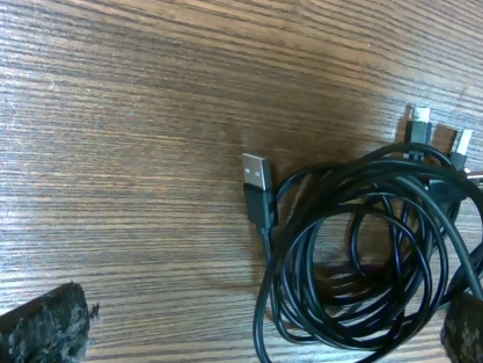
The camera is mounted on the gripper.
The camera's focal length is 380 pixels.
What's the along-axis gap between the gripper tips and the coil seen at <365, 259>?
1) 80 millimeters
2) 37 millimeters
1) 80 millimeters
Should you shift left or right to be lined up with the coil seen at <365, 259>?
1) right
2) left
1) right
